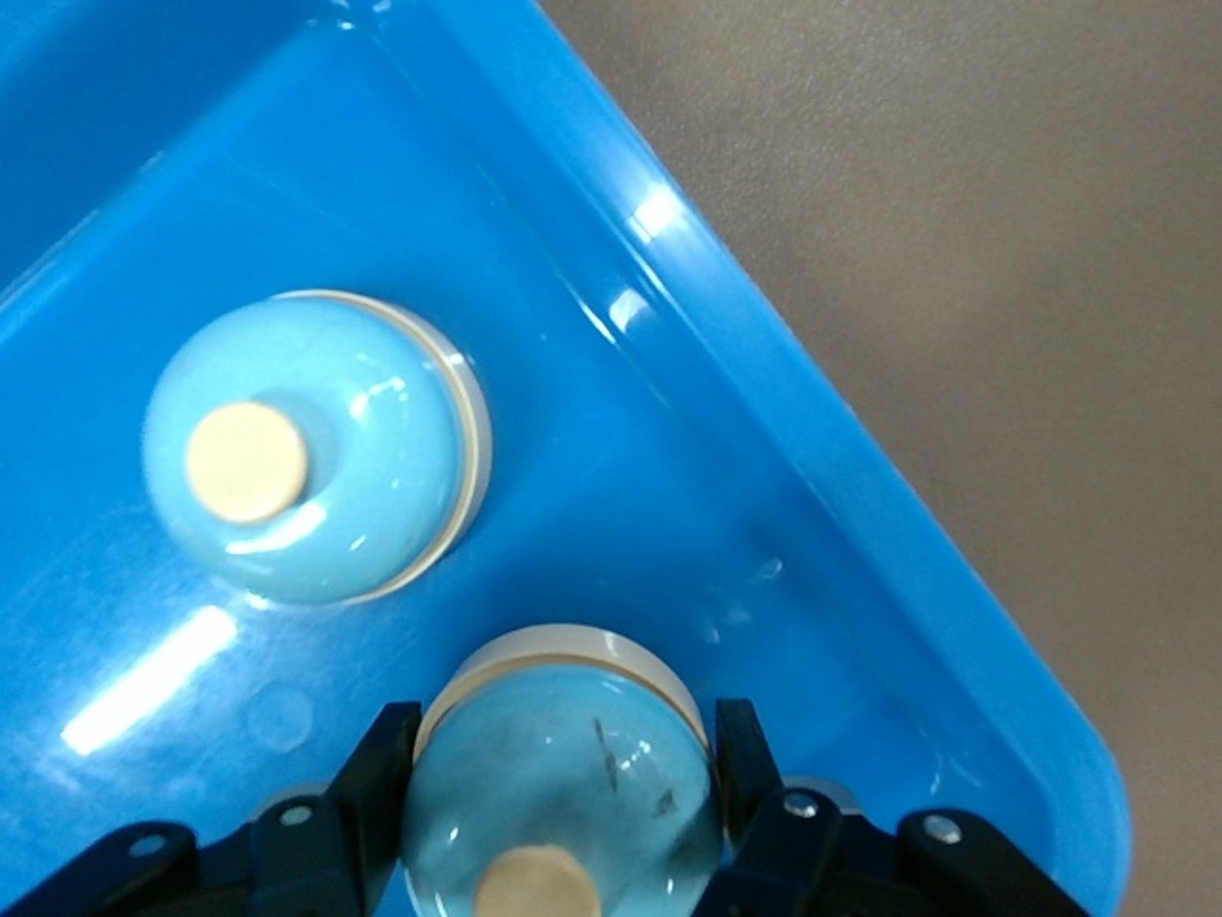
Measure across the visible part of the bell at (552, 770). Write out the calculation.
Real size ≈ 5.3 cm
Endpoints: (413, 770), (715, 770)
Size in the image = 715 - 413 = 302 px
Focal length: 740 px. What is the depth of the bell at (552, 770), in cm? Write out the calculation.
Depth = focal length * real size / size in the image = 740 * 5.3 / 302 = 13.0 cm
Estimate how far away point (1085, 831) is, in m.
0.137
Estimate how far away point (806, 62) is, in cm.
15.3
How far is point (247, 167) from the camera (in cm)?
15.3
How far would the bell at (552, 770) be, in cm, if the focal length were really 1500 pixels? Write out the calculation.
Depth = focal length * real size / size in the image = 1500 * 5.3 / 302 = 26.3 cm
